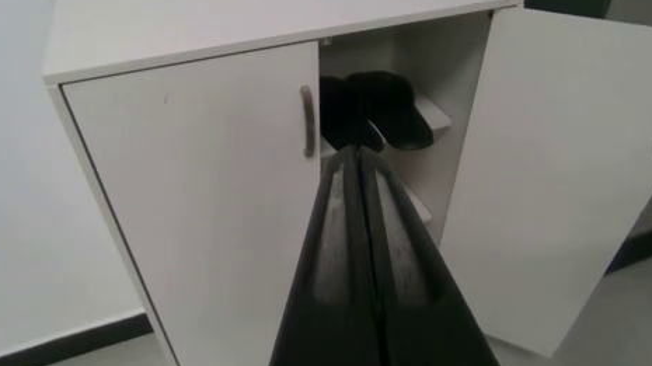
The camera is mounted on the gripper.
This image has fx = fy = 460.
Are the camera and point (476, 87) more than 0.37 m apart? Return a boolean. True
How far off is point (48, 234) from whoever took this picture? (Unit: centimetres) ~79.3 cm.
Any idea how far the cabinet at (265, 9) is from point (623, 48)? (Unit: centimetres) ~38.5 cm.
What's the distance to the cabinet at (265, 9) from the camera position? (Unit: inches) ~18.9 in.
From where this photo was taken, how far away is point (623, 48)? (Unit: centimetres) ~50.1 cm.
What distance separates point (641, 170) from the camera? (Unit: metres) ~0.581 m.
